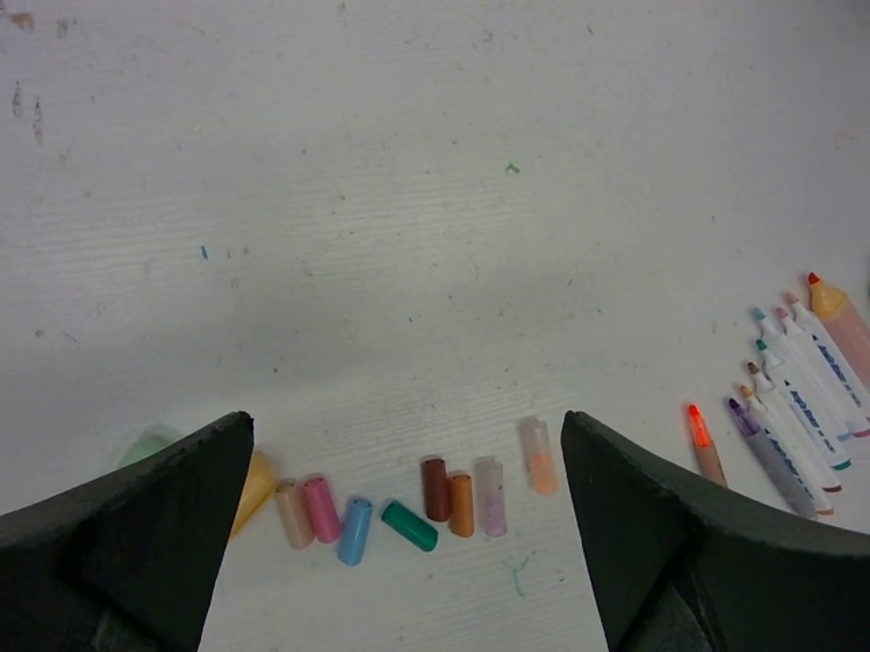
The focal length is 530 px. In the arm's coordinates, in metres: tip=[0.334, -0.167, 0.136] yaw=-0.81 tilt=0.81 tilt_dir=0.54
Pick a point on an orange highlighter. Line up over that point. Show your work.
Orange highlighter: pixel (704, 448)
Going straight down, the gripper lands at: (368, 363)
Gap right in the image ≈ 0.200 m
Gap up in the image ≈ -0.055 m
Image right, in the arm's axes = (cos(yaw), sin(yaw)) = (cos(-0.81), sin(-0.81)) = (0.689, -0.724)
Image up, in the arm's axes = (-sin(yaw), cos(yaw)) = (0.724, 0.689)
Move = gap right × image right + gap up × image up = 0.200 × (0.689, -0.724) + (-0.055) × (0.724, 0.689) = (0.098, -0.183) m
New position = tip + move = (0.334, -0.167) + (0.098, -0.183) = (0.432, -0.350) m
Distance to move = √(0.098² + (-0.183)²) = 0.208 m
Lined up before the move (within 0.02 m)? 0.208 ≥ 0.02, so no
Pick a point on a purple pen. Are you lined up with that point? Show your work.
Purple pen: pixel (795, 492)
Going straight down, the gripper lands at: (368, 363)
Gap right in the image ≈ 0.270 m
Gap up in the image ≈ -0.087 m
Image right, in the arm's axes = (cos(yaw), sin(yaw)) = (cos(-0.81), sin(-0.81)) = (0.689, -0.724)
Image up, in the arm's axes = (-sin(yaw), cos(yaw)) = (0.724, 0.689)
Move = gap right × image right + gap up × image up = 0.270 × (0.689, -0.724) + (-0.087) × (0.724, 0.689) = (0.123, -0.255) m
New position = tip + move = (0.334, -0.167) + (0.123, -0.255) = (0.457, -0.422) m
Distance to move = √(0.123² + (-0.255)²) = 0.283 m
Lined up (within 0.02 m)? 0.283 ≥ 0.02, so no
